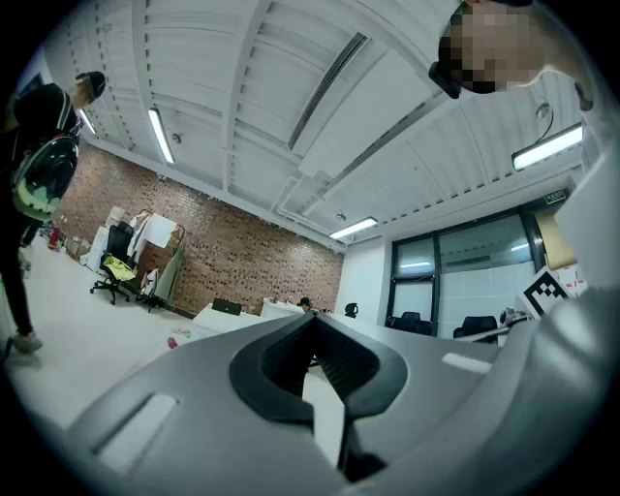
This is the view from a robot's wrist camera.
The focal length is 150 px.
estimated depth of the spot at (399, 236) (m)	2.839
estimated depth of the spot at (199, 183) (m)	2.552
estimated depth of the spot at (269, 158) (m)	2.074
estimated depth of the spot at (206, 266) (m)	2.405
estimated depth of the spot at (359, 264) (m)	3.366
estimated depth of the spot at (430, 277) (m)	2.148
